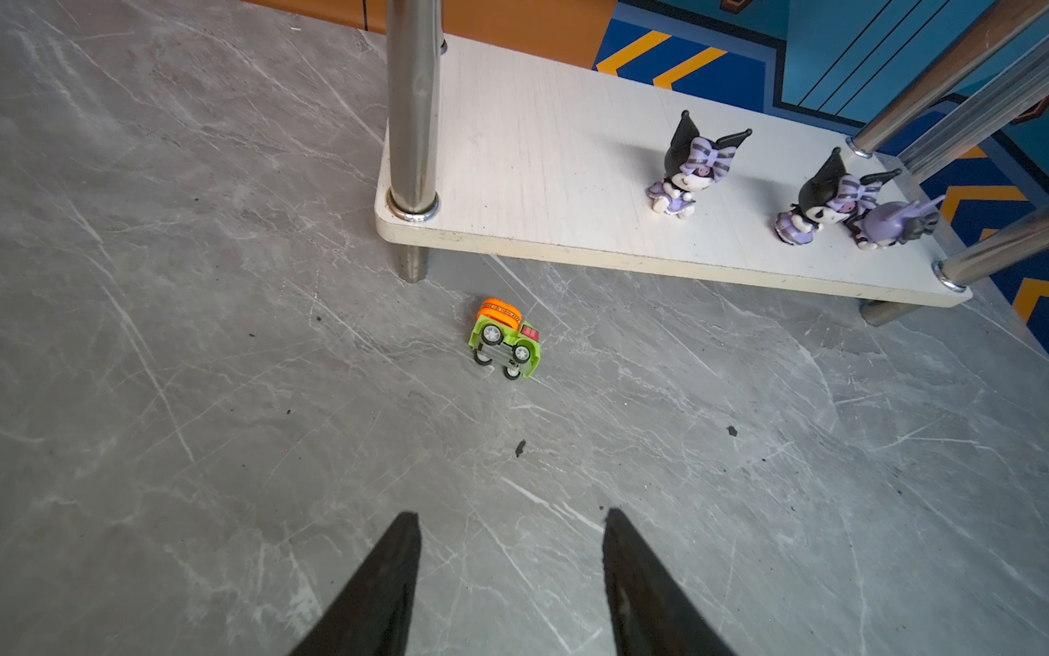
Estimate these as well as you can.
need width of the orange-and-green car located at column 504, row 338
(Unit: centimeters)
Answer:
5
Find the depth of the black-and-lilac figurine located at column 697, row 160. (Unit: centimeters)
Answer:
23
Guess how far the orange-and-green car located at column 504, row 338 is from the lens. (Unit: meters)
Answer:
0.24
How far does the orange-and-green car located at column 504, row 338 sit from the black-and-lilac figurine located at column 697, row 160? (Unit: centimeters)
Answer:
16
